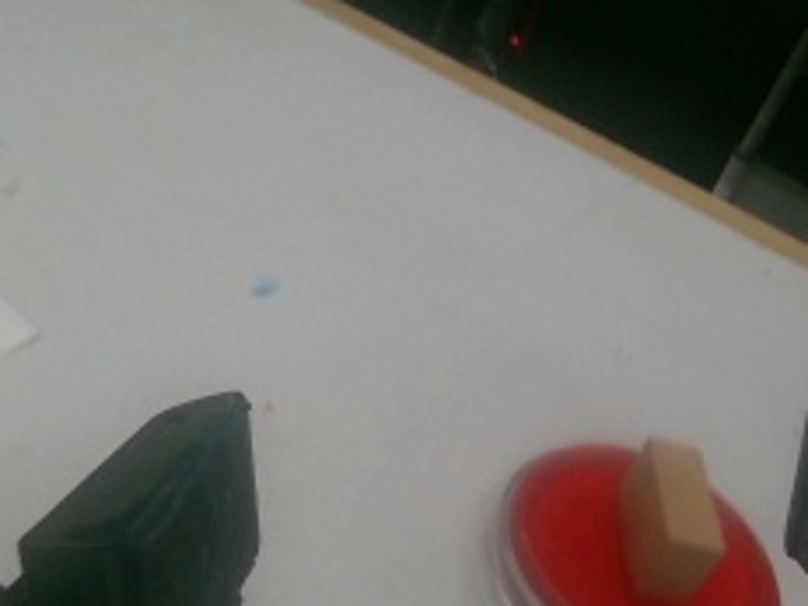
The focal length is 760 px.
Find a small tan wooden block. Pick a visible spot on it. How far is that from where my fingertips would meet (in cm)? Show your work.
Where the fingertips would meet: at (524, 460), depth: about 11.2 cm
Small tan wooden block: at (669, 513), depth: about 17.9 cm
Ahead = object depth - fingertip depth = 17.9 - 11.2 = 6.7 cm
Right of the fingertips: about 4.0 cm
Down from the fingertips: about 1.6 cm
Straight-line distance = sqrt(ahead^2 + right^2 + down^2) = sqrt(6.7^2 + 4.0^2 + 1.6^2) = 8.0 cm
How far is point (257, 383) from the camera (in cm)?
22.8
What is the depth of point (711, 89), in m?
1.618
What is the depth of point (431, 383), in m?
0.253
